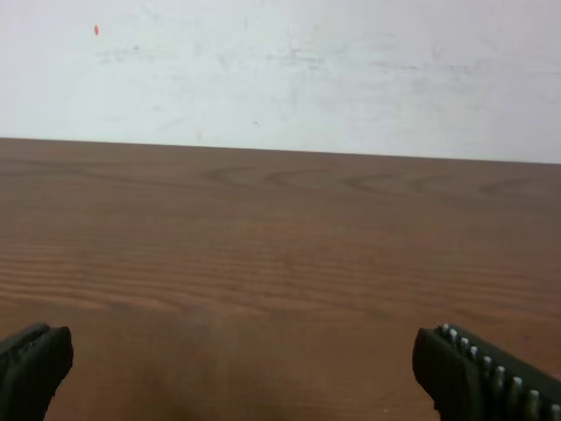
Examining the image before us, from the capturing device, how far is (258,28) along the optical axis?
0.528m

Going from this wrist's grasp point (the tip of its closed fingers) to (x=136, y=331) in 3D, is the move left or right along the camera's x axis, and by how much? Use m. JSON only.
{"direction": "left", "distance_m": 0.105}

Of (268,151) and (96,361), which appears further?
(268,151)

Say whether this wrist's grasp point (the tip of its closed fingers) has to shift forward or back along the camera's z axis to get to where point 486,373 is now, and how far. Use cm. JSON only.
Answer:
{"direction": "back", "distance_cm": 1.7}

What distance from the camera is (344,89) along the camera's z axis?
0.582 m

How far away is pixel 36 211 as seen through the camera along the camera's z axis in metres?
0.415

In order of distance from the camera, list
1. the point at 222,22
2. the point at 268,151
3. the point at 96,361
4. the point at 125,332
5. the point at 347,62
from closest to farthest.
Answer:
the point at 96,361 → the point at 125,332 → the point at 222,22 → the point at 347,62 → the point at 268,151

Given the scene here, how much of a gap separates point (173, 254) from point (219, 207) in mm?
101

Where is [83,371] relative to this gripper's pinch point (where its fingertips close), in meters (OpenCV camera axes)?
(-0.131, 0.081, 0.163)

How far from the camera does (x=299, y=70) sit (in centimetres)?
56.3

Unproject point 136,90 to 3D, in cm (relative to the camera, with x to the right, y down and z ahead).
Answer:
(-21.9, -18.2, 55.7)

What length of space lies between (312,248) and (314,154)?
9.78 inches

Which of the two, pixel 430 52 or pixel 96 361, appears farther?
pixel 430 52

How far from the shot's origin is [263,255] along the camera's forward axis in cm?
39.0

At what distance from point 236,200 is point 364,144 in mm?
263

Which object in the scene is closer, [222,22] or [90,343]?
[90,343]

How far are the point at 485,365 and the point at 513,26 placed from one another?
0.624 m

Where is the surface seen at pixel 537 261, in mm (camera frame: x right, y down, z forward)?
(273, 55, 429)

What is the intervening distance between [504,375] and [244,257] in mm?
320

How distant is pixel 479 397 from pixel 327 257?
12.50 inches

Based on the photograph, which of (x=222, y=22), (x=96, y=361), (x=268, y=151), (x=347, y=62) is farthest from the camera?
(x=268, y=151)

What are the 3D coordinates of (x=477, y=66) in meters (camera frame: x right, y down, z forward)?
(0.287, -0.212, 0.580)

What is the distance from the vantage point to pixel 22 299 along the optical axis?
0.304m

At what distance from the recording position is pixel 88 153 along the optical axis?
55.2 centimetres

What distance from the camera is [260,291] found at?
13.58 inches

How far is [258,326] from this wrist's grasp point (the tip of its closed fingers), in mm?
225

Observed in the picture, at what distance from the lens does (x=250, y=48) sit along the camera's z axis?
541mm
